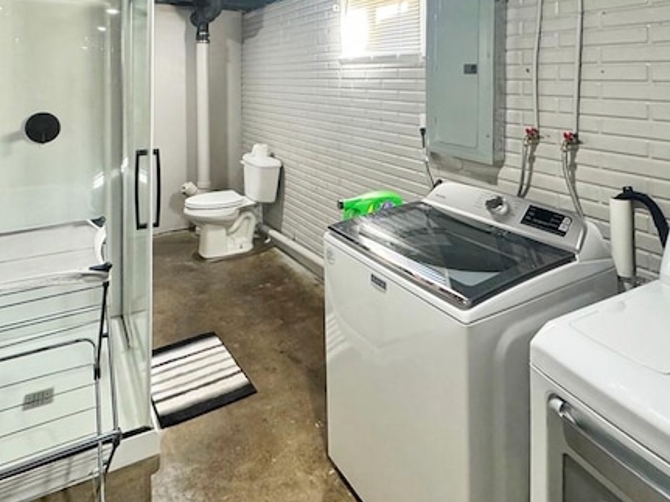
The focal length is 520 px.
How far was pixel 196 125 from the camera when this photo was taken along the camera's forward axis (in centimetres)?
482

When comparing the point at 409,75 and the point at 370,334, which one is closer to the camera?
the point at 370,334

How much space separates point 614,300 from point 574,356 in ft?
1.06

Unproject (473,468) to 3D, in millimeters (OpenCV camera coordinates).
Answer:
(344, 545, 1322)

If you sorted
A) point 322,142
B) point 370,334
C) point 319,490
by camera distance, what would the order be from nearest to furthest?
point 370,334 → point 319,490 → point 322,142

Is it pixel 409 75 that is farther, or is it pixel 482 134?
pixel 409 75

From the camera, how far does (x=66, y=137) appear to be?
2.69 m

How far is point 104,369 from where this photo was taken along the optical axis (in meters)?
2.55

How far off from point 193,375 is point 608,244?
1977 mm

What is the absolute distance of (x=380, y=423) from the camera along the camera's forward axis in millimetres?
1641

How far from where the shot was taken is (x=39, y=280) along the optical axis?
4.37 ft

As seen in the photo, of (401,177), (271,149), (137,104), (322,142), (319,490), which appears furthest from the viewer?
(271,149)

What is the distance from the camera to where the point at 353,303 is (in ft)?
5.58

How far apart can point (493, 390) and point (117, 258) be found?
232 centimetres

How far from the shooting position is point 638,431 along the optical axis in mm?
897

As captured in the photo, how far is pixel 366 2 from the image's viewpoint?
10.1ft

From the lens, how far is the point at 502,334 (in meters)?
1.33

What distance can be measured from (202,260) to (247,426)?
2.24 metres

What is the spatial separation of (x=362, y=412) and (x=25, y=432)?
139cm

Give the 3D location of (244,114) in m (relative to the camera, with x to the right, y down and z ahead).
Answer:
(-0.89, -1.34, 4.97)

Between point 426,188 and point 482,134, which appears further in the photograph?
point 426,188

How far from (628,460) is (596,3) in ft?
5.07

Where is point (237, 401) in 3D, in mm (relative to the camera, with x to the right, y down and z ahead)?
(-470, 716, 2441)
